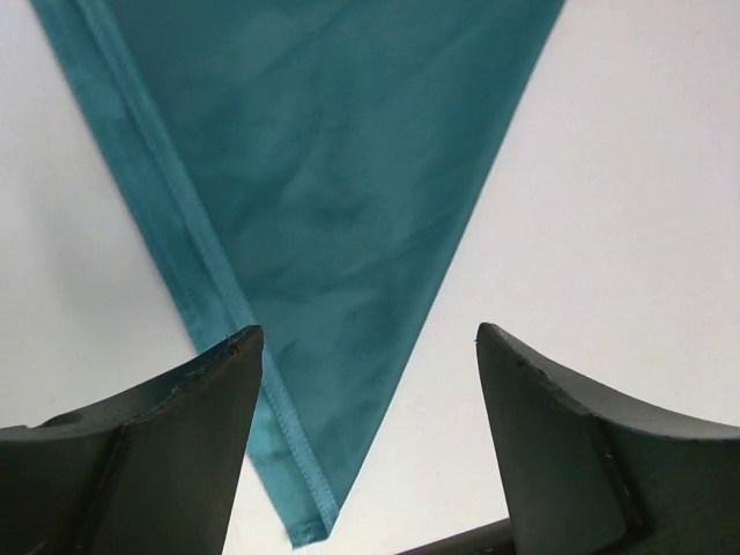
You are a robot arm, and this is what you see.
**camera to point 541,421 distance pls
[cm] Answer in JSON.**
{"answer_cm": 9.4}

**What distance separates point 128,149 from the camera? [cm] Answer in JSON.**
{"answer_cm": 17.6}

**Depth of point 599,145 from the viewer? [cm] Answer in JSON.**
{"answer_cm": 26.0}

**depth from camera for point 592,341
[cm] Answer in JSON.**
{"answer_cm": 28.6}

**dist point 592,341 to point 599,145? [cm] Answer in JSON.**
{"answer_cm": 12.1}

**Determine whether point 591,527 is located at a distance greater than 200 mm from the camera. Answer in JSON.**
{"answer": false}

